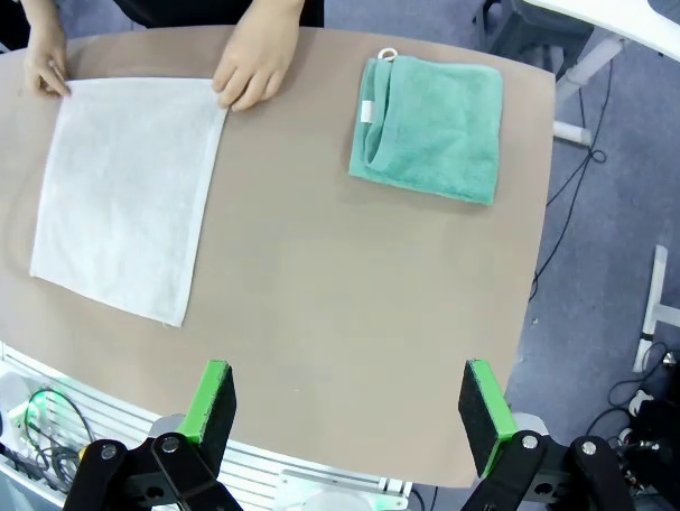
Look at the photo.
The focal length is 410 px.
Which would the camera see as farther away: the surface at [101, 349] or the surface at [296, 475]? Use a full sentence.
Comparing the surface at [101, 349] with the surface at [296, 475], the object at greater depth is the surface at [296, 475].
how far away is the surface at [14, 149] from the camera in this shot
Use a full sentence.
The surface at [14, 149] sits 58.1 cm from the camera.
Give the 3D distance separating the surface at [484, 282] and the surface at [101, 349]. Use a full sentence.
Going straight from the surface at [484, 282] to the surface at [101, 349] covers 58.0 cm.
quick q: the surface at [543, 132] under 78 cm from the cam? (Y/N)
Y
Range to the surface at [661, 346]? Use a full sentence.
From where the picture was taken, the surface at [661, 346] is about 126.3 cm away.
